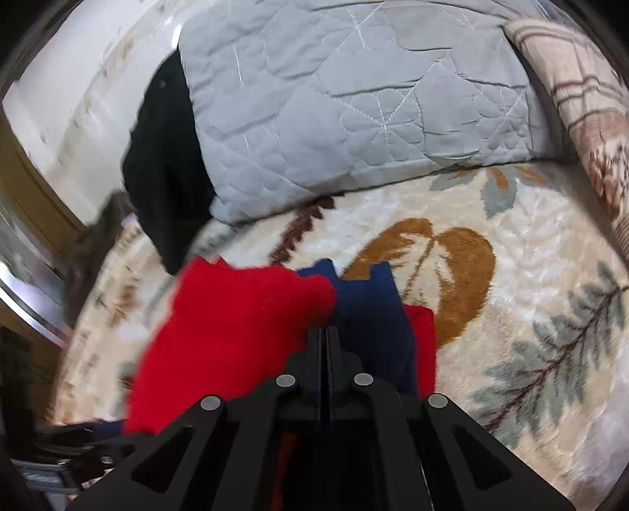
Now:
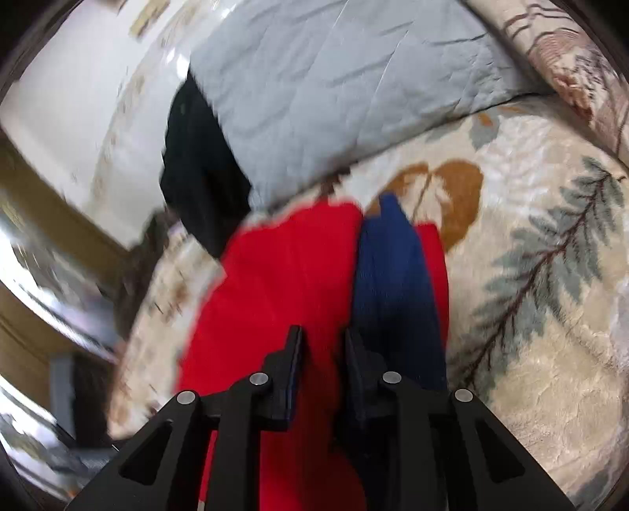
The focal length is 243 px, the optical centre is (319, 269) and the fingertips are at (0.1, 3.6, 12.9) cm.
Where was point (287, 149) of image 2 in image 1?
[266, 166]
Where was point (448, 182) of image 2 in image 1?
[453, 257]
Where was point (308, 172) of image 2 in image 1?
[285, 196]
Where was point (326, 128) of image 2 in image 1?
[318, 149]
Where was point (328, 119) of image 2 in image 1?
[323, 139]
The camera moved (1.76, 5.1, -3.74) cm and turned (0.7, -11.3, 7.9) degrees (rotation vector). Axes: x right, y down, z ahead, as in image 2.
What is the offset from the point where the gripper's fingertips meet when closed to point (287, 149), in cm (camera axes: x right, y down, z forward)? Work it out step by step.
Match in image 1: (266, 166)
Lens distortion: too large to triangulate
Depth ≈ 27.8 cm
Right of the camera ≈ -3.9 cm
Down from the camera ≈ -15.0 cm
Offset = (right, down, depth) − fingertips = (-3.9, -15.0, 27.8) − (0.1, 3.6, 12.9) = (-4.0, -18.6, 14.9) cm
Between the fingers? no
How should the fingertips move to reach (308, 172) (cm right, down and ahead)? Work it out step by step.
Match in image 1: (285, 196)
Lens distortion: too large to triangulate
Depth ≈ 29.4 cm
Right of the camera ≈ -1.4 cm
Down from the camera ≈ -12.4 cm
Offset = (right, down, depth) − fingertips = (-1.4, -12.4, 29.4) − (0.1, 3.6, 12.9) = (-1.5, -16.0, 16.5) cm
Between the fingers? no
